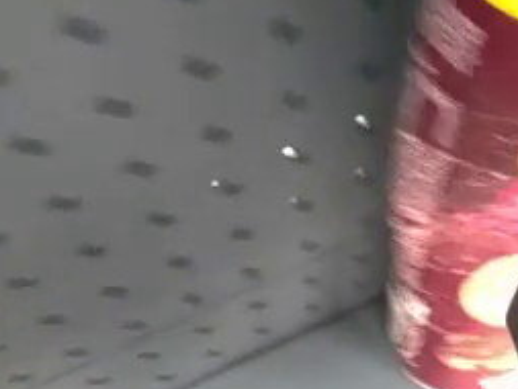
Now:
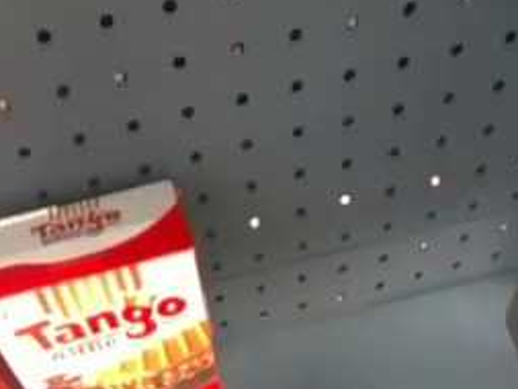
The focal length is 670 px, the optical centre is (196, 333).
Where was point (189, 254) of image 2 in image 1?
out of view
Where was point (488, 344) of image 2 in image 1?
out of view
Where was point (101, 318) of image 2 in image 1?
out of view
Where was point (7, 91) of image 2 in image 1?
out of view
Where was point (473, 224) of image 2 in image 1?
[265, 287]
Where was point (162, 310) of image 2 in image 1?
out of view
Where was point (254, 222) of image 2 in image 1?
out of view
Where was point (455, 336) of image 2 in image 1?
out of view
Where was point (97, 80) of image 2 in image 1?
out of view
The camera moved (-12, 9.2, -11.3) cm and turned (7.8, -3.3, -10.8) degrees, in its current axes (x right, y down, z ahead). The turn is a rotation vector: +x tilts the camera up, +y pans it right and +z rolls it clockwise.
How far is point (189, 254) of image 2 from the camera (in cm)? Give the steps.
In image 1: out of view, so can't triangulate
Estimated depth: about 29.5 cm
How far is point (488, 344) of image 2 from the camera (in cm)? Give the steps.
In image 1: out of view, so can't triangulate
Estimated depth: about 40.7 cm
